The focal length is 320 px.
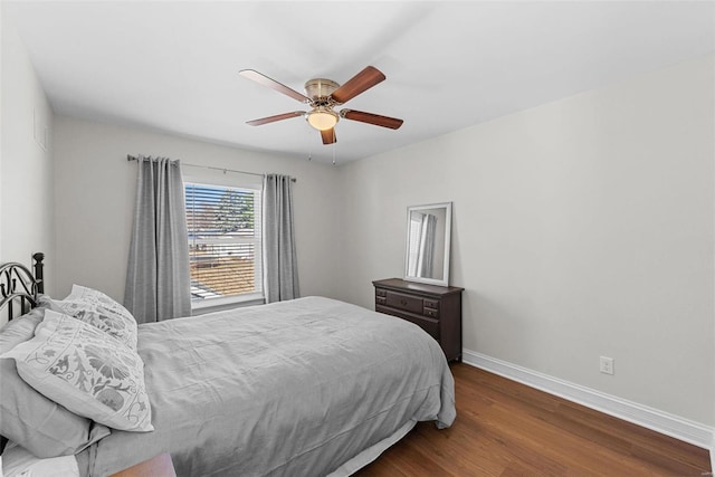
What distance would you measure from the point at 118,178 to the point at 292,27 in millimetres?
2516

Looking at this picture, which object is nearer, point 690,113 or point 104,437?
point 104,437

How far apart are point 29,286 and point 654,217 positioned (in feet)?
13.4

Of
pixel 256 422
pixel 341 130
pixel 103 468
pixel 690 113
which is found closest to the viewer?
pixel 103 468

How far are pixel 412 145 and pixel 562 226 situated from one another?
1856 mm

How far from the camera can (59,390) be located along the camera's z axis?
1019 millimetres

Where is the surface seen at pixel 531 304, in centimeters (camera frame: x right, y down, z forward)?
(152, 58, 276)

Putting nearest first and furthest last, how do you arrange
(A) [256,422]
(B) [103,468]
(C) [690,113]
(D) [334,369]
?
(B) [103,468]
(A) [256,422]
(D) [334,369]
(C) [690,113]

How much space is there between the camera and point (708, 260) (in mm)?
1943

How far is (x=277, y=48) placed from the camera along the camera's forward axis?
1.85 meters

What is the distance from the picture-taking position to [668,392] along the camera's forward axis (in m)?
2.08

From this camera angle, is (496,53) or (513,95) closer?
(496,53)

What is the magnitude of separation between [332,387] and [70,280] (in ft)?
9.25

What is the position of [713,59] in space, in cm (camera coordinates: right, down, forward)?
(215, -108, 191)

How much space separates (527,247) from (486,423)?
1473 mm

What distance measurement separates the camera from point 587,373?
8.02ft

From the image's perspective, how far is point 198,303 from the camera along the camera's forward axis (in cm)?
359

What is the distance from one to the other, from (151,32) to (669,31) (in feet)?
9.19

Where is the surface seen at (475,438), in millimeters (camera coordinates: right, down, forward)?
(761, 1290, 2041)

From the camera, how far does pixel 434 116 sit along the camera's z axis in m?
2.90

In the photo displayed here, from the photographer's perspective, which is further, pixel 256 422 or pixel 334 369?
pixel 334 369

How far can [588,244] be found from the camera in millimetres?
2426

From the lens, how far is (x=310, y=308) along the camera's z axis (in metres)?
2.76
